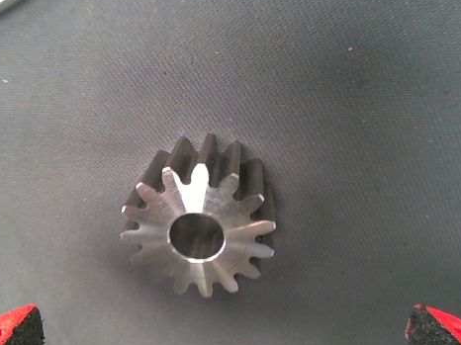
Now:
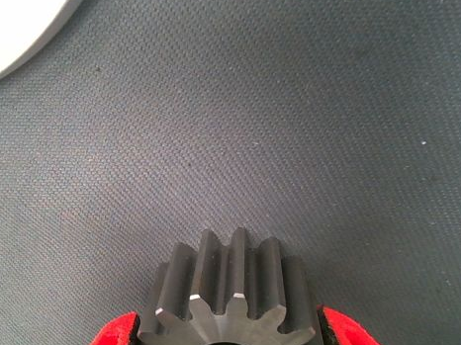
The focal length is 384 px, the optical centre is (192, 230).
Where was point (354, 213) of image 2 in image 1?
[300, 112]
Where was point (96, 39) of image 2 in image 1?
out of view
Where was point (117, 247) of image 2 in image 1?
[108, 154]
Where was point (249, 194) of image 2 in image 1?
[214, 98]
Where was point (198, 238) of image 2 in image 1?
[175, 142]
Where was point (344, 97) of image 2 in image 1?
[283, 9]
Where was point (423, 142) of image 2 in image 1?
[349, 46]
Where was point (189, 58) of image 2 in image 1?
out of view
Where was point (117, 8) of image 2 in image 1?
out of view
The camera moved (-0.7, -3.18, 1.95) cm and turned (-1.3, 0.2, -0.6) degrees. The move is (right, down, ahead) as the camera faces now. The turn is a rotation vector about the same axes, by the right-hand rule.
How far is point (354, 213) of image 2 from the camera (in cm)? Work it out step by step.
Same point in image 1: (300, 112)
Lens distortion: small
Without the rotation = (300, 112) rotated by (1.3, -0.2, 0.6) degrees = (301, 104)
Parallax in y = 104 − 213 = -109 px
Pixels from centre = 104 − 230 = -126 px
Depth = (focal length × move down − pixels from centre × move ahead) / parallax = (384 × (-3.18) − (-126) × 1.95) / (-109) = (-1221.12 − (-245.7)) / (-109) = -975.42 / (-109) = 8.9 cm
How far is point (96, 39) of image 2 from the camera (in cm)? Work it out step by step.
Same point in image 1: out of view, so can't triangulate
Depth by eye ≈ 7.5 cm
